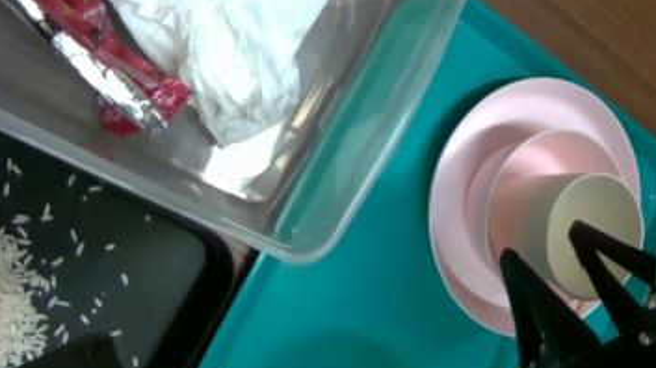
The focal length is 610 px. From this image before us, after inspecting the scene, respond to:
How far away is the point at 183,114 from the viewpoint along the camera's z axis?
13.88 inches

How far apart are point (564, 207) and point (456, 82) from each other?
12.3cm

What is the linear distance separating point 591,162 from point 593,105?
0.172 feet

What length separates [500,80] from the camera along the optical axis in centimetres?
42.1

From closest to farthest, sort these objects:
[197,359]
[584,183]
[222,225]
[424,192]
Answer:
[222,225] < [584,183] < [197,359] < [424,192]

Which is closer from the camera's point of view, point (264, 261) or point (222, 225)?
point (222, 225)

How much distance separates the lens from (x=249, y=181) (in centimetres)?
37.3

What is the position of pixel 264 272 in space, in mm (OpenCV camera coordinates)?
(-37, 53, 381)

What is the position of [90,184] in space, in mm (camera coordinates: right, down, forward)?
(-128, 0, 352)

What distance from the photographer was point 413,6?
0.339m

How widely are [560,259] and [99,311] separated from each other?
0.260m

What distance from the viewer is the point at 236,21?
33.5cm

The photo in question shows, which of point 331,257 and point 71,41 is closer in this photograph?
point 71,41

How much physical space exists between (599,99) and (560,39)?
0.186ft

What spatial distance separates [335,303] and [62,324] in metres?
0.155

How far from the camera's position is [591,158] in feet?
1.303

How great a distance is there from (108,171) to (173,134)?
0.091 m

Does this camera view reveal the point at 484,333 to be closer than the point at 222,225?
No

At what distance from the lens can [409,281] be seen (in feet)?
1.360

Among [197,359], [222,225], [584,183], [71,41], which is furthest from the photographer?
[197,359]

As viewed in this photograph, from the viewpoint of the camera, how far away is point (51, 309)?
351 millimetres

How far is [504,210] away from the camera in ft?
1.216

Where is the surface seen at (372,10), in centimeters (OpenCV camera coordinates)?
(2.9, -11.1, 38.2)
